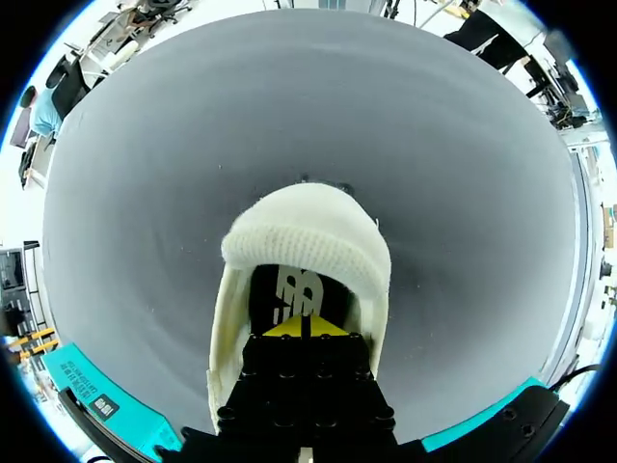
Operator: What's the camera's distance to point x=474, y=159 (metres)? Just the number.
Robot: 0.153
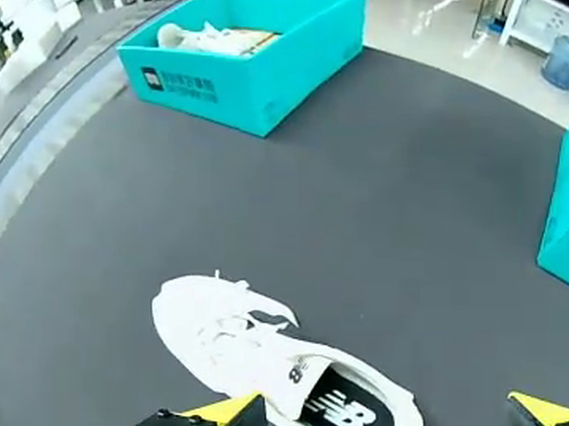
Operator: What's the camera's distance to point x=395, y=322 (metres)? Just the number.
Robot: 0.316
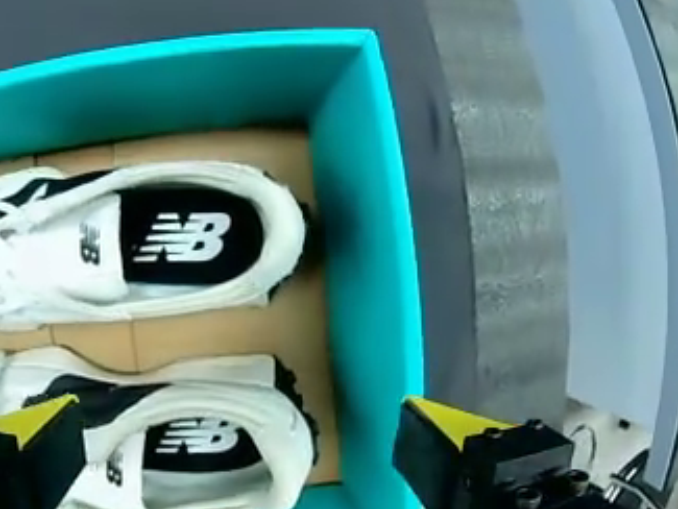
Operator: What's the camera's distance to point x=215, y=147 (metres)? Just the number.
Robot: 0.302
